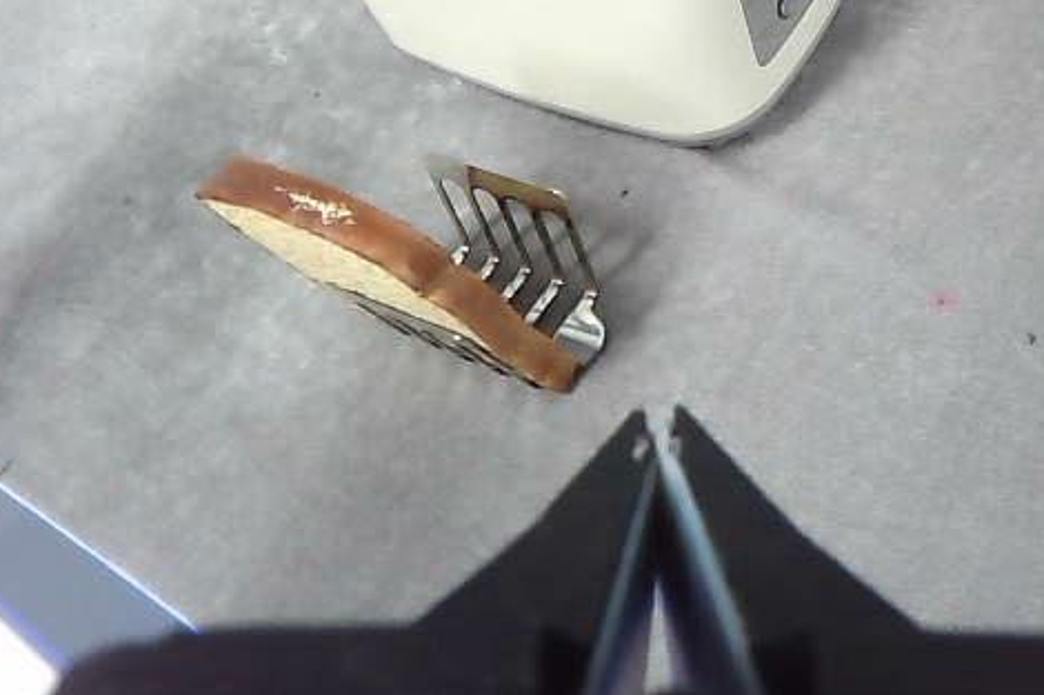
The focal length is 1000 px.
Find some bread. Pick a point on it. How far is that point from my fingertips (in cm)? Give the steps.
Where the fingertips would meet: at (667, 480), depth ≈ 12.3 cm
Bread: at (343, 243), depth ≈ 31.5 cm
Ahead = object depth - fingertip depth = 31.5 - 12.3 = 19.2 cm
Right of the fingertips ≈ -10.0 cm
Down from the fingertips ≈ -2.9 cm
Total distance = sqrt(ahead^2 + right^2 + down^2) = sqrt(19.2^2 + (-10.0)^2 + (-2.9)^2) = 21.8 cm
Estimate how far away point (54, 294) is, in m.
0.54
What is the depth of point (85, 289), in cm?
53.7
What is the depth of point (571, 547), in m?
0.09
